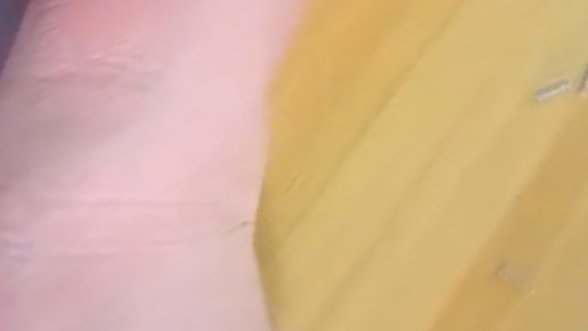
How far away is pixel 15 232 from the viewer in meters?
0.124

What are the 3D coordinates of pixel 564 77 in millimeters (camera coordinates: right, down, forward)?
(81, -26, 228)

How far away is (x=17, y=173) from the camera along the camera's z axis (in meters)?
0.128

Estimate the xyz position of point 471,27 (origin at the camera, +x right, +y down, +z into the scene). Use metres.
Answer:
(0.054, -0.042, 0.230)

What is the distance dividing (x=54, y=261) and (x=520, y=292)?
0.451 feet

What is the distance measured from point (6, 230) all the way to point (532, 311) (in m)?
0.148

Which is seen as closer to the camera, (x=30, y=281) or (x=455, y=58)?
(x=30, y=281)

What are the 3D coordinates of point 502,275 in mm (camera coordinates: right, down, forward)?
(59, 31, 212)

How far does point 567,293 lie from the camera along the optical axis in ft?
0.698

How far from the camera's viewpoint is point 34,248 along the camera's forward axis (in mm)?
124

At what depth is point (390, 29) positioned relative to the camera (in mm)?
225

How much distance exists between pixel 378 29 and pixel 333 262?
0.072m

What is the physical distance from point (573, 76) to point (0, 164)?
17.1cm

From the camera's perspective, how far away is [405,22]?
227mm

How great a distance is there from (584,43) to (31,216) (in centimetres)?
17.8

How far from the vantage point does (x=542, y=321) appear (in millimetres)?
210

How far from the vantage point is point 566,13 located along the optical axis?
23.5cm

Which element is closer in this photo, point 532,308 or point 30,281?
point 30,281

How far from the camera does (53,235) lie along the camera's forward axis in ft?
0.409

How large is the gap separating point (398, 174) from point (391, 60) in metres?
0.035
